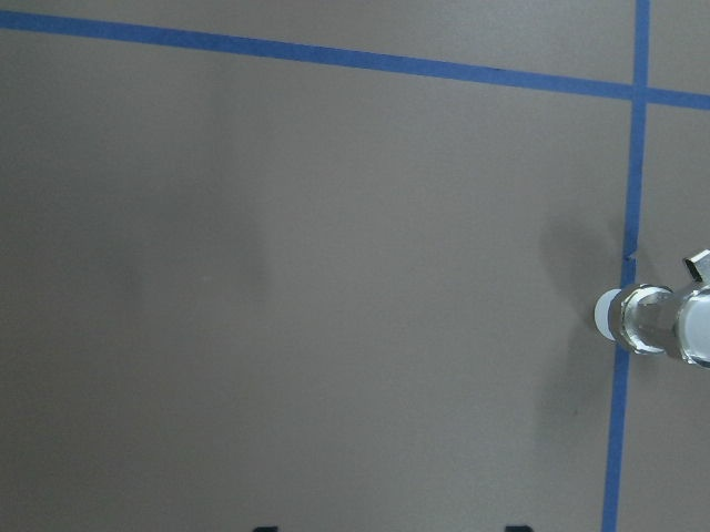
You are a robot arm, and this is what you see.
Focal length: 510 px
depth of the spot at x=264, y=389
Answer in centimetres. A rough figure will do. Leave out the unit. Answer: 30
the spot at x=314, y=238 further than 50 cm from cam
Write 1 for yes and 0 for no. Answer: 0
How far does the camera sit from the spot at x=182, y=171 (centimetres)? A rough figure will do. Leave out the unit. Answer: 30
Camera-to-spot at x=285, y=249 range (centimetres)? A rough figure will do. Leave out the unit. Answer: 30
